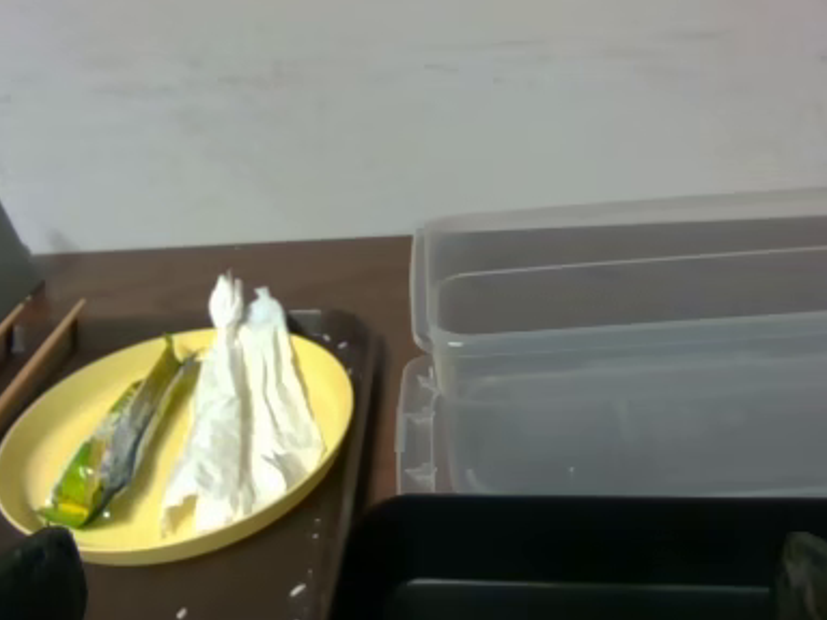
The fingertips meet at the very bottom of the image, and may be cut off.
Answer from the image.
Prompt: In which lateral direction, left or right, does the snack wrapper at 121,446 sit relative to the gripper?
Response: left

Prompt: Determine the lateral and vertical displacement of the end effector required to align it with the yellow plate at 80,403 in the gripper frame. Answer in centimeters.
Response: left by 19.7cm, down by 13.1cm

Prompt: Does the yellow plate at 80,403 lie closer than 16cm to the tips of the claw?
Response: no

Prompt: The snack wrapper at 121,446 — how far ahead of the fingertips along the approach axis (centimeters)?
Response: ~23.0cm

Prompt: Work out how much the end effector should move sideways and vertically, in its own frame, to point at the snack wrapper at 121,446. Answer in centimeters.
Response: left by 15.4cm, down by 12.9cm

